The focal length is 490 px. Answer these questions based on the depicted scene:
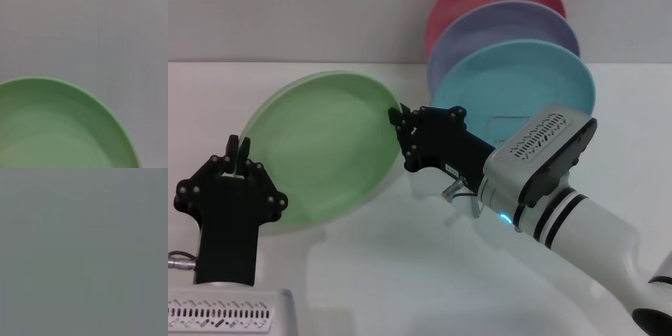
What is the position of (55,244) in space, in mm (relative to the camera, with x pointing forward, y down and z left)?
(515, -9, 30)

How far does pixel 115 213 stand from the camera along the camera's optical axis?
1.708ft

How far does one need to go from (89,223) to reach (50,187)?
5.6 centimetres

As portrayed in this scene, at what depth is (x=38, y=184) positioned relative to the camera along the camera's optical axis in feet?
1.71

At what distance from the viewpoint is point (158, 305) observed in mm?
513

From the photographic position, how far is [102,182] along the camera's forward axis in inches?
20.60

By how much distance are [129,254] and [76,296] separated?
6.9 cm

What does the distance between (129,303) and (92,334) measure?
0.162 feet

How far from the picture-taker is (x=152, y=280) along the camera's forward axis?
0.52 metres

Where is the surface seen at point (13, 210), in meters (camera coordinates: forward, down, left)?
(0.517, -0.045, 0.075)

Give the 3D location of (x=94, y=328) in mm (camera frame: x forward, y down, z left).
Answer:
(507, 79, -11)

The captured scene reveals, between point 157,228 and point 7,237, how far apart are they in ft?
0.51

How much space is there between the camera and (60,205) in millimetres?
520

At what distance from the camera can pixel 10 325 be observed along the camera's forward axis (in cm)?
50.7

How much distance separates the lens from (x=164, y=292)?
0.52 m

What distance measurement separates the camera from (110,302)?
1.676ft
